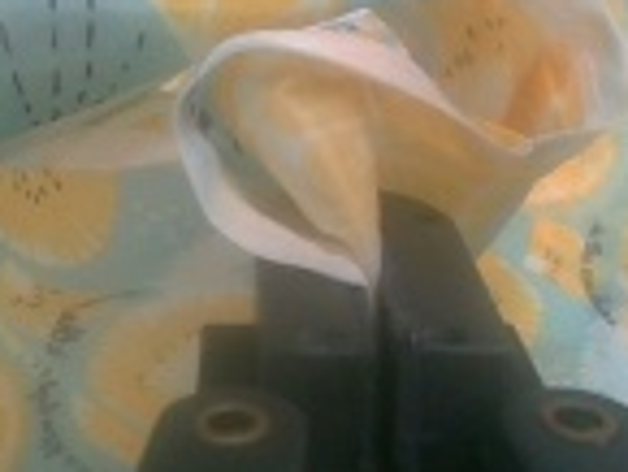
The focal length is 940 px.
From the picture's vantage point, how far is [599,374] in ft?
0.851

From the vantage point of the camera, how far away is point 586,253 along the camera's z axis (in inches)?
11.16

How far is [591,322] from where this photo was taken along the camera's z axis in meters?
0.270

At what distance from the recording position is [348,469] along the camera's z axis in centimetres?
8.1

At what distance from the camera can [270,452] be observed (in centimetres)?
6.9

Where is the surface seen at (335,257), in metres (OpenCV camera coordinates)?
(0.002, 0.002, 0.094)

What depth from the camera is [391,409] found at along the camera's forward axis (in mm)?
81

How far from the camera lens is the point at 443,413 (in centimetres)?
7.8

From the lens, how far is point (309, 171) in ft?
0.317

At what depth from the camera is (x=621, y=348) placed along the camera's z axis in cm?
26.4
